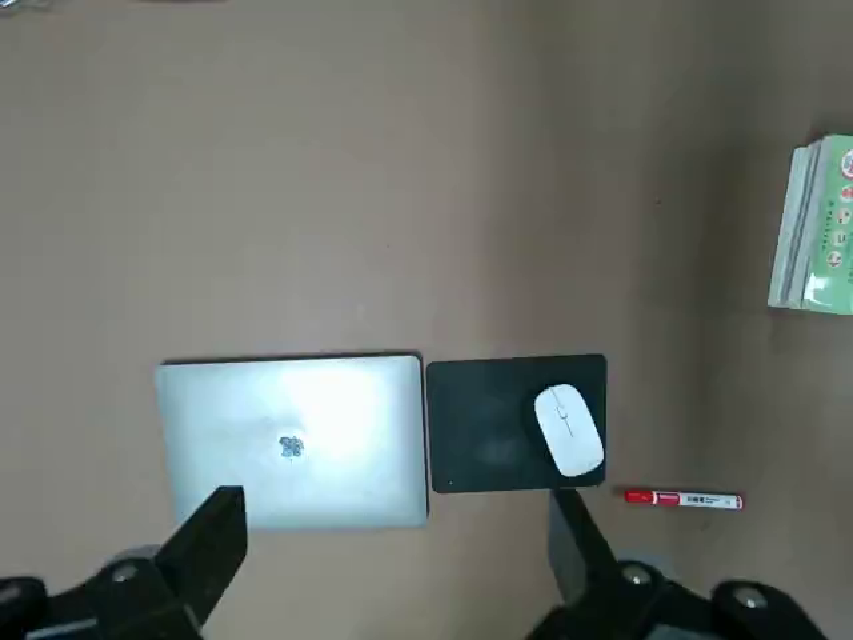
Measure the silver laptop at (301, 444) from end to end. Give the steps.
Real size ≈ 30.2 cm
Edge pixels: (167, 450), (422, 440)
Size in pixels = √((422 - 167)² + (450 - 440)²) = 255 px
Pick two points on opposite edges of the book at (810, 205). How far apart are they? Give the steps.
Real size ≈ 17.2 cm
Edge pixels: (810, 144), (810, 310)
Size in pixels = 310 - 144 = 166 px
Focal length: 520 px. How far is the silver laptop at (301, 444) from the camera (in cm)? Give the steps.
Distance = focal length · real size / size in pixels = 520 · 30.2 / 255 = 61.6 cm
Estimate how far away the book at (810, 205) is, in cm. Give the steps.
Distance = focal length · real size / size in pixels = 520 · 17.2 / 166 = 53.9 cm
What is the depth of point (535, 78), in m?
0.540
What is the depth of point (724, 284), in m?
0.579
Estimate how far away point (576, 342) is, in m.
0.591
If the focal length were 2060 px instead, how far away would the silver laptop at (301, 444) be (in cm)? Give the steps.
Distance = focal length · real size / size in pixels = 2060 · 30.2 / 255 = 244.0 cm
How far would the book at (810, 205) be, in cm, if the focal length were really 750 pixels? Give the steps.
Distance = focal length · real size / size in pixels = 750 · 17.2 / 166 = 77.7 cm
